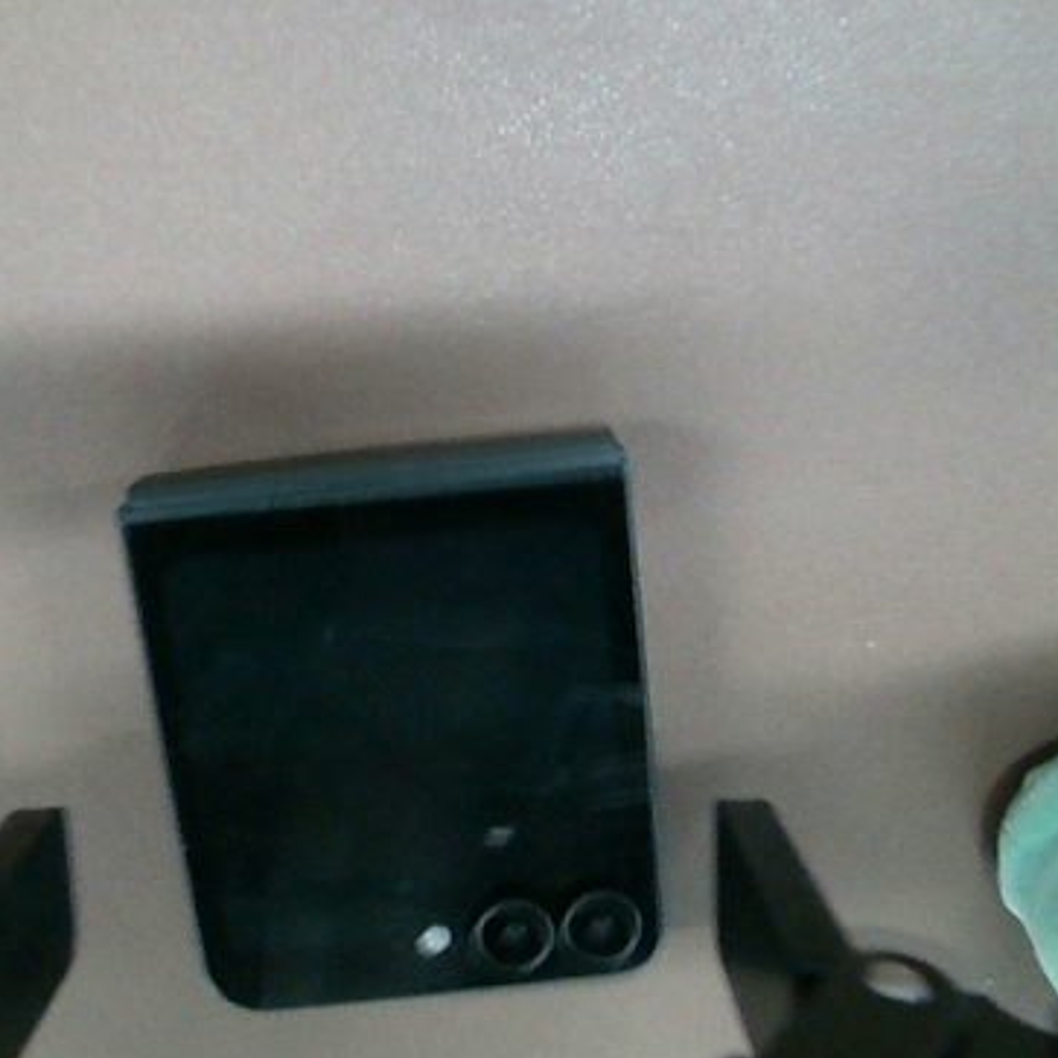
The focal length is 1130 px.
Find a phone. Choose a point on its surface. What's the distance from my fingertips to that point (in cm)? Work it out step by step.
Where the fingertips would meet: pixel (393, 829), depth ≈ 16.4 cm
Phone: pixel (392, 633), depth ≈ 15.6 cm
Ahead = object depth - fingertip depth = 15.6 - 16.4 = -0.8 cm
Right of the fingertips ≈ 0.0 cm
Down from the fingertips ≈ -3.0 cm
Straight-line distance = √(ahead² + right² + down²) = √((-0.8)² + 0.0² + (-3.0)²) = 3.1 cm
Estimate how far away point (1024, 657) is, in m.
0.17
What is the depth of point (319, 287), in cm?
16.2
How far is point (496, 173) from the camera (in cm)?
15.9
